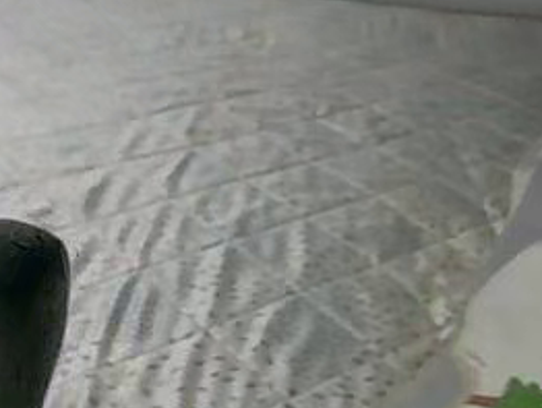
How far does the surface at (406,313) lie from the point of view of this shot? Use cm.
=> 71.3 cm.
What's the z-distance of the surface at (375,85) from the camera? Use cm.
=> 115.6 cm.
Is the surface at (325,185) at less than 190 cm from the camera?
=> Yes.
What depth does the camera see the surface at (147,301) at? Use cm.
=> 69.6 cm.
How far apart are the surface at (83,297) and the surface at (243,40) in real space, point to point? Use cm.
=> 67.2 cm.
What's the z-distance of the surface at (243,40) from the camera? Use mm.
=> 1270 mm.
